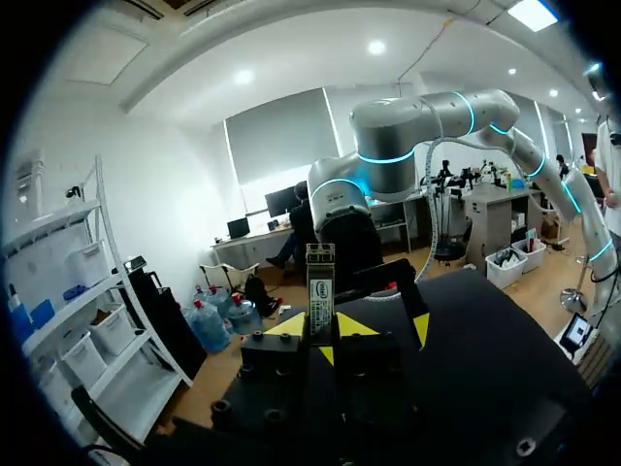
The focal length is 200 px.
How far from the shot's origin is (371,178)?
32.7cm

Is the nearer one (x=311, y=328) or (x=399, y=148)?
(x=311, y=328)

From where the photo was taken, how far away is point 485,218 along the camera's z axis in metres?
1.385

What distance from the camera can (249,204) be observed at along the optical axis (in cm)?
306.0

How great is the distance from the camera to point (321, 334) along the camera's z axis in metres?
0.108

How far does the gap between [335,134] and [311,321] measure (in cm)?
295.3

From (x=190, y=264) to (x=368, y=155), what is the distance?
96.36 inches

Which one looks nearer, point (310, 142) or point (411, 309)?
point (411, 309)

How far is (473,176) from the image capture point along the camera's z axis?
5.159ft

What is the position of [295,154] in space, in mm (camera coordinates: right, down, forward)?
(-357, -1192, 2772)

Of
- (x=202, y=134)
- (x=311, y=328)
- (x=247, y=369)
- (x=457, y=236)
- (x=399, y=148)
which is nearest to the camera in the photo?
(x=247, y=369)

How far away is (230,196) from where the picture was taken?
304.6 cm

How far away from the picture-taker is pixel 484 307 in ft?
1.252

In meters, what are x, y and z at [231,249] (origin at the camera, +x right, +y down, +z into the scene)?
(-1.422, 0.187, 3.058)

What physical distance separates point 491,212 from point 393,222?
135.9 centimetres

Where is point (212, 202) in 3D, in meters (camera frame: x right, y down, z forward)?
(-1.620, -0.524, 2.728)

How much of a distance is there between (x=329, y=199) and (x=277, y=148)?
286.0 cm

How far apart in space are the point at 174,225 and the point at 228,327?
129.6 cm

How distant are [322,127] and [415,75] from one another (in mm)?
1715

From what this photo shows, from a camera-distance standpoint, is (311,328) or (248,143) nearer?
(311,328)

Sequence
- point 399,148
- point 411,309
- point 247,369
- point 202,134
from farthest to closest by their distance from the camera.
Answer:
point 202,134 → point 399,148 → point 411,309 → point 247,369

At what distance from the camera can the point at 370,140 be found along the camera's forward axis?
26.9 centimetres

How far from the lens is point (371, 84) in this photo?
236.1 cm
